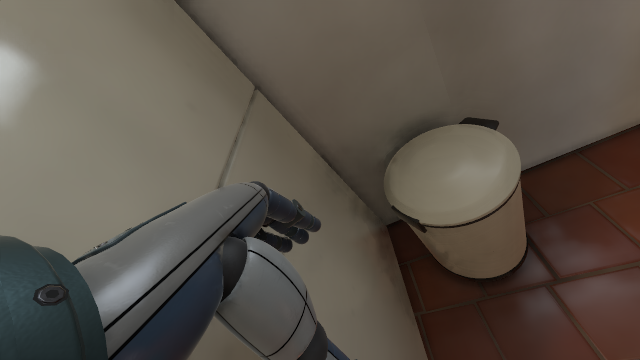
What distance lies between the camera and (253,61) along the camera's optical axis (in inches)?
17.62

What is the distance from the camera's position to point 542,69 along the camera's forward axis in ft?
1.603

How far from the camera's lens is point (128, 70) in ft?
0.740

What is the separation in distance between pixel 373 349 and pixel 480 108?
0.569 metres

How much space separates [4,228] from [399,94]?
56.7cm

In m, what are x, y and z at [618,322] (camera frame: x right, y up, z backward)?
(0.594, -0.283, -0.450)

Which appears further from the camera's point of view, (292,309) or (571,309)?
(571,309)

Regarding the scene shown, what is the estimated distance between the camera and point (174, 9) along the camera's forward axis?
0.339m

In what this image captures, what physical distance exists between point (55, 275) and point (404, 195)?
1.568ft

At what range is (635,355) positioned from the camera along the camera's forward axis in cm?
41.9

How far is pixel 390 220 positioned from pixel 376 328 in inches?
19.41

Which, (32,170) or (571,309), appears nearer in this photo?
(32,170)

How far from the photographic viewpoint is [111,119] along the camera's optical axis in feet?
0.624

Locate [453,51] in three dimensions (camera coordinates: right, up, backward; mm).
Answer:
(268, 258, -454)

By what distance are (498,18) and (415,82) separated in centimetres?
16.7

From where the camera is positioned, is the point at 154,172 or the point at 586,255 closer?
the point at 154,172

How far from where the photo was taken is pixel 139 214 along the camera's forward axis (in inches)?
6.90

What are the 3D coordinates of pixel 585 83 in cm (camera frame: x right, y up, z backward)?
(60.5, 22.0, -51.6)

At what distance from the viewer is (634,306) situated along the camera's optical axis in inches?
17.71

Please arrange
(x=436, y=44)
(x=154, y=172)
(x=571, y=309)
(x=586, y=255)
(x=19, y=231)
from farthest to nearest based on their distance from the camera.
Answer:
(x=586, y=255), (x=571, y=309), (x=436, y=44), (x=154, y=172), (x=19, y=231)

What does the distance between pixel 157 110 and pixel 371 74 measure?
398 millimetres

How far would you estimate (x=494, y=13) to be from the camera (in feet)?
1.354

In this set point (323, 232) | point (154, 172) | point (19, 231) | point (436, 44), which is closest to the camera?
point (19, 231)
